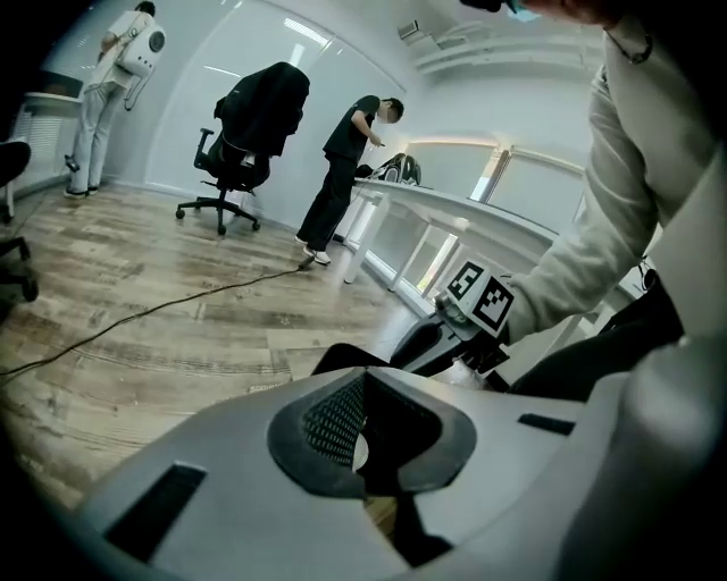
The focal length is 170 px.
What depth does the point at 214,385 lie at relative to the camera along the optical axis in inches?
12.11

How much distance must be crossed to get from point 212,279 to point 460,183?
1967 millimetres

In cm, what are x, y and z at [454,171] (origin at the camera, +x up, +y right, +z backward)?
(114.2, 91.6, -136.2)

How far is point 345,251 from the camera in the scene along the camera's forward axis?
204.9 cm

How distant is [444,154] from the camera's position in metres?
1.447

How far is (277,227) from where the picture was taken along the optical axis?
161.2cm

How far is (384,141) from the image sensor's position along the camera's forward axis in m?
1.749

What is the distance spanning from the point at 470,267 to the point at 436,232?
58.30 inches

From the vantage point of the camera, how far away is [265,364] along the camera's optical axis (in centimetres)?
43.9

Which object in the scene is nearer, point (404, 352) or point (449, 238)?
point (404, 352)

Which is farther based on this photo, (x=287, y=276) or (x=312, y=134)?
(x=312, y=134)

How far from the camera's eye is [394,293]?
156.0cm

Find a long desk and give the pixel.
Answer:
(454, 217)

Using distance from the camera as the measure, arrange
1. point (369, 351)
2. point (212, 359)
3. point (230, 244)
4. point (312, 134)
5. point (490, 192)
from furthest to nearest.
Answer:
point (312, 134) → point (490, 192) → point (230, 244) → point (369, 351) → point (212, 359)

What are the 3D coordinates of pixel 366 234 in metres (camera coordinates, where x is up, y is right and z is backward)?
(0.374, 0.033, -1.158)

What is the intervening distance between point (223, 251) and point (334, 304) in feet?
2.298

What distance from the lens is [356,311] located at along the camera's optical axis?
95.6 centimetres

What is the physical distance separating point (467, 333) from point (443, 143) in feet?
7.335
